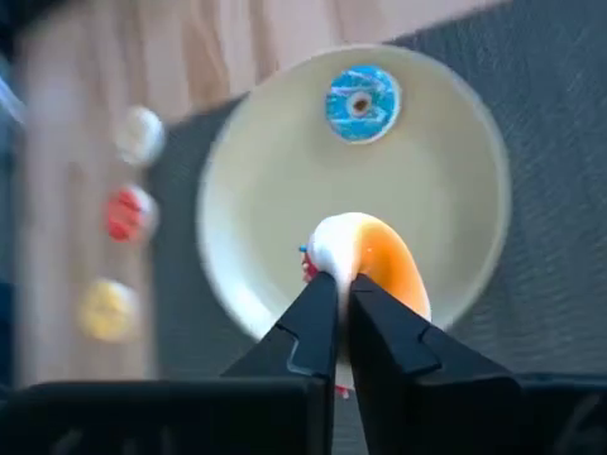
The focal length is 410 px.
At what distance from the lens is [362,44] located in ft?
0.949

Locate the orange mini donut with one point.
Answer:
[373,268]

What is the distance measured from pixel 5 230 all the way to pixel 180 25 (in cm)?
29.4

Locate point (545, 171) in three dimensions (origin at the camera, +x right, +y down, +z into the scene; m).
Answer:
(0.136, -0.032, 0.227)

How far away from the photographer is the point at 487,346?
228 millimetres

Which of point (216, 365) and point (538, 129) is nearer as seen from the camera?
point (538, 129)

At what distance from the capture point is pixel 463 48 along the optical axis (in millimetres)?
258

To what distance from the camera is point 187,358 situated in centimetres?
31.8

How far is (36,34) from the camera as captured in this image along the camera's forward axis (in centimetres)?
48.0

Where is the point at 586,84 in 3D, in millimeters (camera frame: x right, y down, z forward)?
(158, -80, 225)

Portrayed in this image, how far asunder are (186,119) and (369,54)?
172 mm

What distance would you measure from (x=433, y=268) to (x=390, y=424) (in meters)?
0.183

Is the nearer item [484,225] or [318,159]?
[484,225]

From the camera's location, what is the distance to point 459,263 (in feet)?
0.766

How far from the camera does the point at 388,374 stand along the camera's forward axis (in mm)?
68

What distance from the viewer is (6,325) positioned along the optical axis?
42.4 centimetres

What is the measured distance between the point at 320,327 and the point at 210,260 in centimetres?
21.9

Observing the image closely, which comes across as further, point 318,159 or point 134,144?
point 134,144
